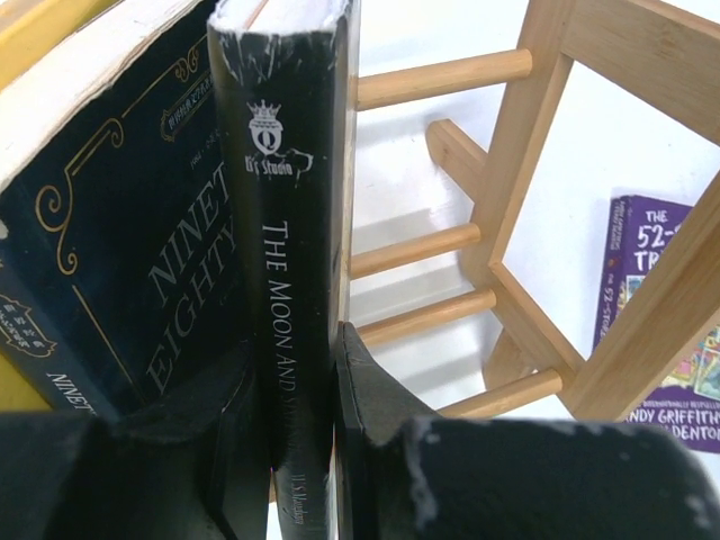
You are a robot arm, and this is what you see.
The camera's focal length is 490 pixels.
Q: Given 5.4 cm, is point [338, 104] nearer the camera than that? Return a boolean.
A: false
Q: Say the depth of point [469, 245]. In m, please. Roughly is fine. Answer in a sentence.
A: Point [469, 245] has a depth from the camera of 0.34 m.
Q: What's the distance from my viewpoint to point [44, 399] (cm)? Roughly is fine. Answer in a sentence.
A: In camera coordinates, point [44, 399] has a depth of 11 cm.
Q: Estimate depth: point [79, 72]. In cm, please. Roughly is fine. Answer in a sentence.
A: The range from the camera to point [79, 72] is 10 cm.
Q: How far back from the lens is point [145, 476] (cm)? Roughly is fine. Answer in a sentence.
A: Along the camera's viewing axis, point [145, 476] is 4 cm out.
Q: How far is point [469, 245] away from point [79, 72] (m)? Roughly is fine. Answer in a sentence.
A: The segment joining point [469, 245] and point [79, 72] has a length of 0.28 m.
